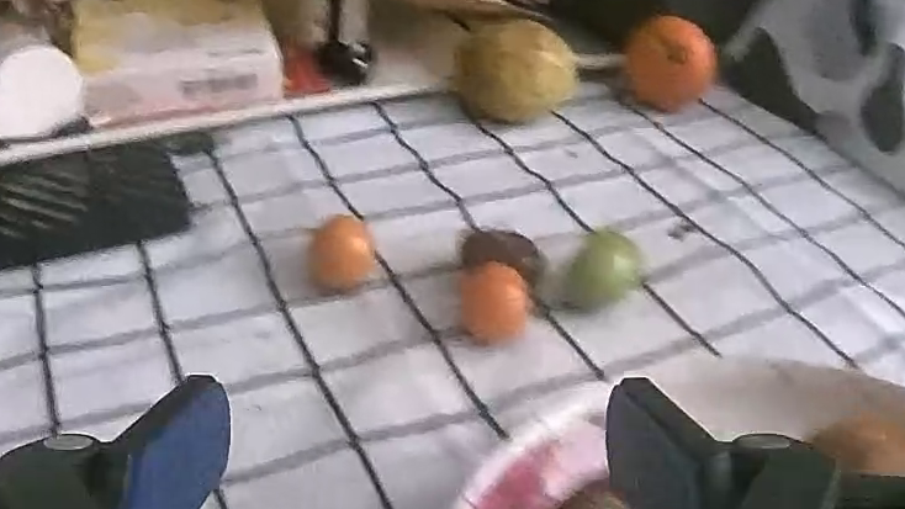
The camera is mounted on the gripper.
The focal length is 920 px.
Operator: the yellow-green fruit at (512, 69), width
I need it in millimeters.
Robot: Approx. 63 mm
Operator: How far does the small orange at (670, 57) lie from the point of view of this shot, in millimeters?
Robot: Approx. 481 mm
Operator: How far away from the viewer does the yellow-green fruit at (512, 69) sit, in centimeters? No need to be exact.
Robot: Approx. 46 cm
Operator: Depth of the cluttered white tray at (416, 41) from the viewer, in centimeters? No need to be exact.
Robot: Approx. 55 cm
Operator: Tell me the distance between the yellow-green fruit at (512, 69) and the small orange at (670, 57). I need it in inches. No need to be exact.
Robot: Approx. 4 in
